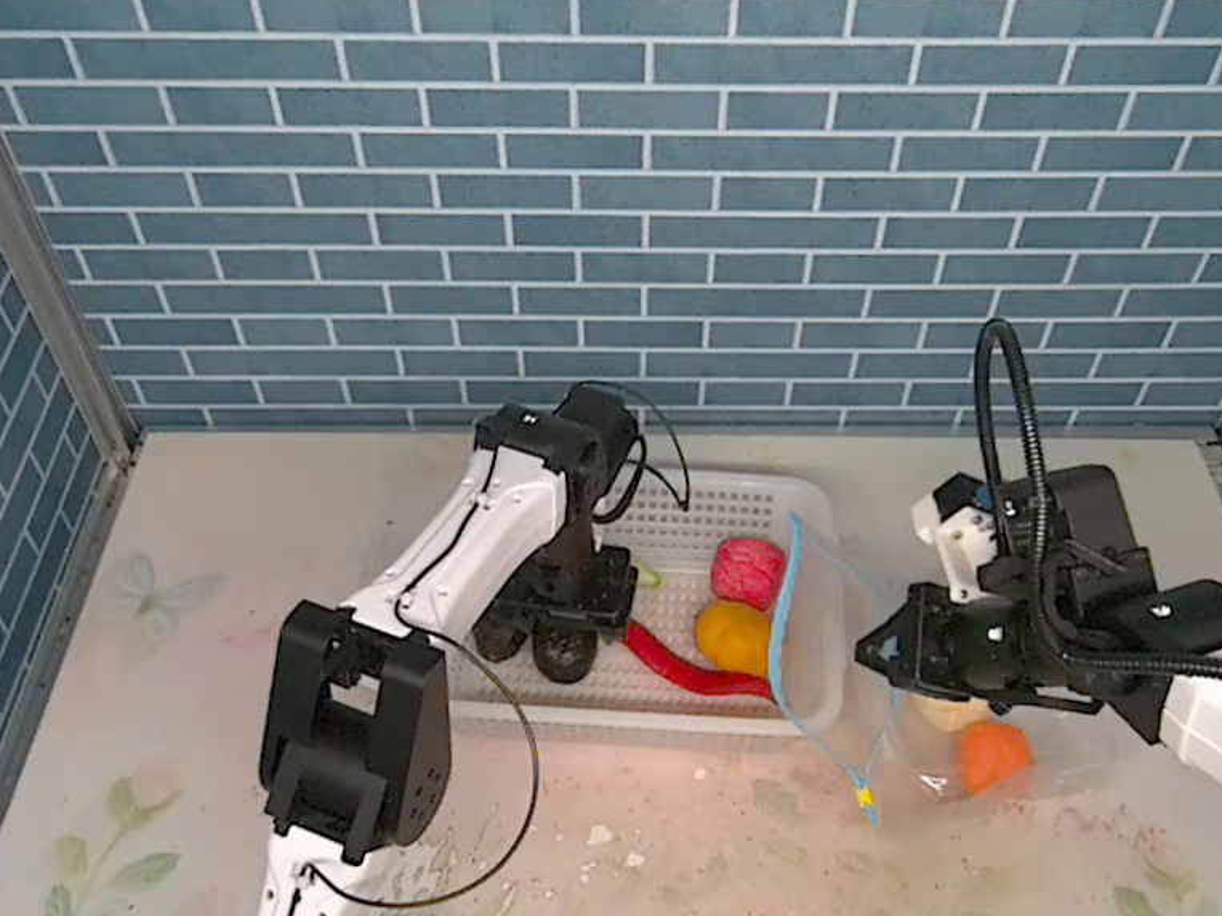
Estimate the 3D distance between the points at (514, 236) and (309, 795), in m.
0.607
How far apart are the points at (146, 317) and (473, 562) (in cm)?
64.1
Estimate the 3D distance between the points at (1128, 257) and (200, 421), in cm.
95.5
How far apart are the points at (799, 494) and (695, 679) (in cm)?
19.1
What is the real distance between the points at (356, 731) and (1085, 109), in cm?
78.3
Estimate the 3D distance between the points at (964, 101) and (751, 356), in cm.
31.9
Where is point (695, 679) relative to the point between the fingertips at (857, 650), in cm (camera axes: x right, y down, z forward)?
-10.6, 4.2, 17.8
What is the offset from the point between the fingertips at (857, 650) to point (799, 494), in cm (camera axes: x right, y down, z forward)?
-1.2, -12.0, 21.3
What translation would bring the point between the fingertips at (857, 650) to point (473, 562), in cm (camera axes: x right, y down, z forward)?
-25.4, -6.6, -14.4
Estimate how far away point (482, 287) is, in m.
1.129
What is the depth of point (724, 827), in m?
0.956
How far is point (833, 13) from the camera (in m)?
0.928
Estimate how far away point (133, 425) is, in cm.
126.5
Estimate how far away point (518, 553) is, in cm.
74.6
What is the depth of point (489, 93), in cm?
97.7
